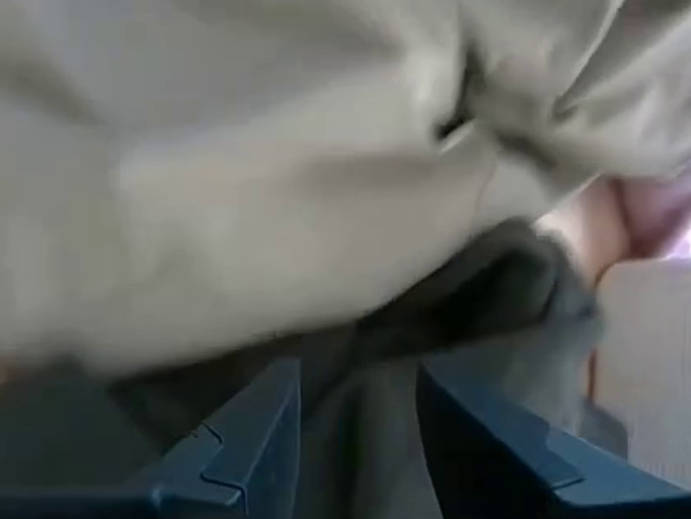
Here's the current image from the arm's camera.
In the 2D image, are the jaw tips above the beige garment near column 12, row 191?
no
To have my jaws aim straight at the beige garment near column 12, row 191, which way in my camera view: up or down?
up
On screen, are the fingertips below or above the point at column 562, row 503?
above
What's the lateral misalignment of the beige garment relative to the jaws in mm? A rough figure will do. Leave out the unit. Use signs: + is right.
-127
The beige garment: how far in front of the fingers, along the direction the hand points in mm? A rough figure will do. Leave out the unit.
110
